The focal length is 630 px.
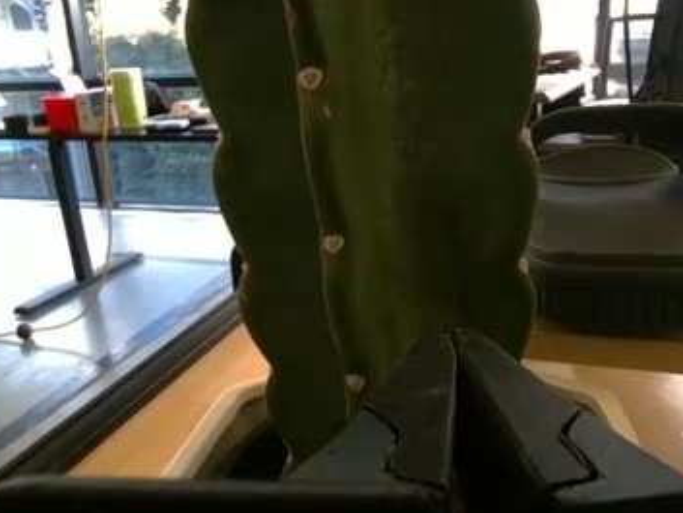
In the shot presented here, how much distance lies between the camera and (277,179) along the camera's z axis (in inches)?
4.66

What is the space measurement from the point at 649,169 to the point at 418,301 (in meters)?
0.251

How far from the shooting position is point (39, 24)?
4.029m

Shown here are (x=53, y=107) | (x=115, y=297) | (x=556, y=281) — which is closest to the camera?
(x=556, y=281)

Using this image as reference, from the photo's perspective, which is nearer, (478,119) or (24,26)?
(478,119)

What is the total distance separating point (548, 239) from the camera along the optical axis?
0.729ft

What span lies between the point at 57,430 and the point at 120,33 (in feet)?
12.760

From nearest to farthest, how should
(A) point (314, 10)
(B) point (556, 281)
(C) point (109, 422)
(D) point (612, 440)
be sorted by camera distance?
(D) point (612, 440) → (A) point (314, 10) → (B) point (556, 281) → (C) point (109, 422)

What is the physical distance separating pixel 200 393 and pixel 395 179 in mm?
389

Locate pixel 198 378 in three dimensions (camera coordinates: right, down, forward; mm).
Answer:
(-108, 93, 486)

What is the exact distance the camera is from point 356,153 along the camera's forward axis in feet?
0.348

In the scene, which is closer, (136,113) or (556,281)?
(556,281)

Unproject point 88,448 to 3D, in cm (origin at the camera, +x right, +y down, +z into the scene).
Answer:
(-15.9, 12.0, 40.5)

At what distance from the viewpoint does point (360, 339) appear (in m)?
0.114

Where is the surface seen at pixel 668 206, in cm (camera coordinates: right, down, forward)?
(13.9, -2.1, 25.6)

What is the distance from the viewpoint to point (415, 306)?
11.5 centimetres

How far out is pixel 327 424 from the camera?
0.136 m

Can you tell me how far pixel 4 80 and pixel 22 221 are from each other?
95.3cm

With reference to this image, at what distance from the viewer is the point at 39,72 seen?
162.84 inches

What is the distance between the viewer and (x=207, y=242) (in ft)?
11.928

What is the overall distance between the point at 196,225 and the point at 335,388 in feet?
12.833

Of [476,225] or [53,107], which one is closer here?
[476,225]
